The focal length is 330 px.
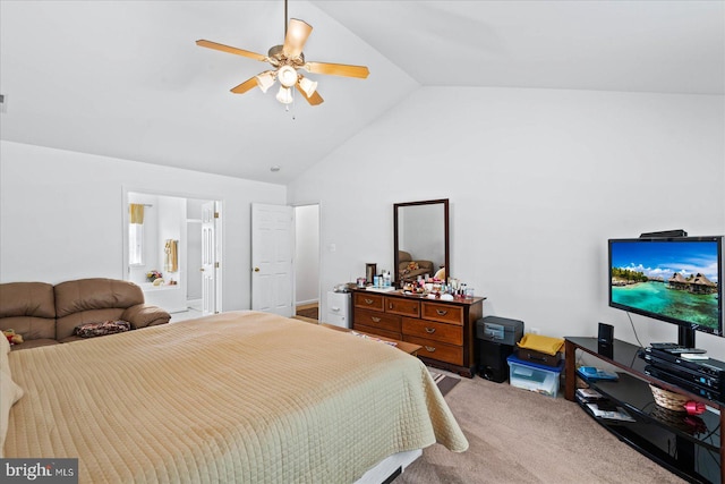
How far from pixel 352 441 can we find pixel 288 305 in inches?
181

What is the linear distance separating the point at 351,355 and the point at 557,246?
102 inches

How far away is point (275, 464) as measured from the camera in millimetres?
1108

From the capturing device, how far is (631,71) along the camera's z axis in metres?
2.51

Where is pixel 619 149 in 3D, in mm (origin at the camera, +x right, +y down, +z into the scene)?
(2324, -841, 2984)

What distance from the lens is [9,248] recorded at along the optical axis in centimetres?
326

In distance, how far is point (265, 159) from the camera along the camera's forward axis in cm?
486

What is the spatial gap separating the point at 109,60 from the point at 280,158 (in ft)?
7.84

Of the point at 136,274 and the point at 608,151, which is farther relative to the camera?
the point at 136,274

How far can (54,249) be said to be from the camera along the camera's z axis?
11.5 ft

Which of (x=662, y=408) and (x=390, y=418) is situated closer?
(x=390, y=418)

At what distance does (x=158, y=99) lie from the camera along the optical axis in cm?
324

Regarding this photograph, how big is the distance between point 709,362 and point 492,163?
2.44 m

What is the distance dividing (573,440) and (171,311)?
6347 millimetres

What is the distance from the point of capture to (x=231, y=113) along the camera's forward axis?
147 inches

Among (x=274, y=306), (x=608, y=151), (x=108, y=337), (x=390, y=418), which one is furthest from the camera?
(x=274, y=306)

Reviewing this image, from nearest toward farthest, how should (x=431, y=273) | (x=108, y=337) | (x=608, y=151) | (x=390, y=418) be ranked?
1. (x=390, y=418)
2. (x=108, y=337)
3. (x=608, y=151)
4. (x=431, y=273)

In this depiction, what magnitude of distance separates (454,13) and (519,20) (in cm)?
43

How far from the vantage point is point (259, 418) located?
1137mm

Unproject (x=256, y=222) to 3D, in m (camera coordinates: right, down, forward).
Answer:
(-1.71, -0.31, 5.30)

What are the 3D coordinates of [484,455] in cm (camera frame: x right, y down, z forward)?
(77, 135, 209)

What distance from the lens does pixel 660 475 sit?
191 centimetres

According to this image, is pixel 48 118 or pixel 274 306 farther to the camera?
pixel 274 306
